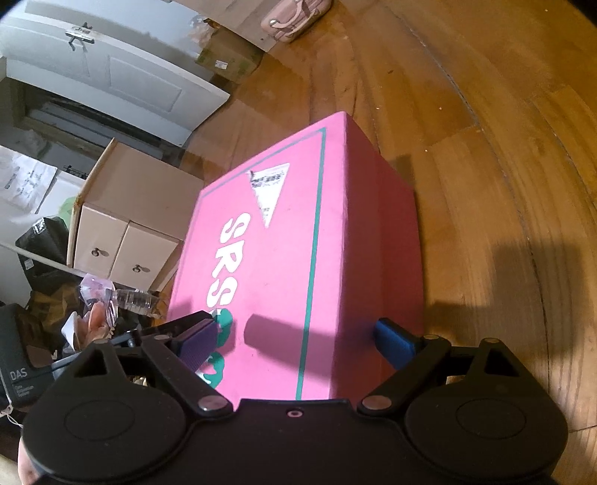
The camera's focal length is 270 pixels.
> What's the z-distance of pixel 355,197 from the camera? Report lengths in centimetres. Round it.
16
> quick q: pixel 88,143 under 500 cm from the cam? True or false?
True.
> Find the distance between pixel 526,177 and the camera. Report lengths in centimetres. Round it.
17
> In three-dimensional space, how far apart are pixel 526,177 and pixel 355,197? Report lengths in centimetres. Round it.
17
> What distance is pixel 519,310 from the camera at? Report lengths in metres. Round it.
0.16
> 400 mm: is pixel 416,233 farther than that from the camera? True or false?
False.
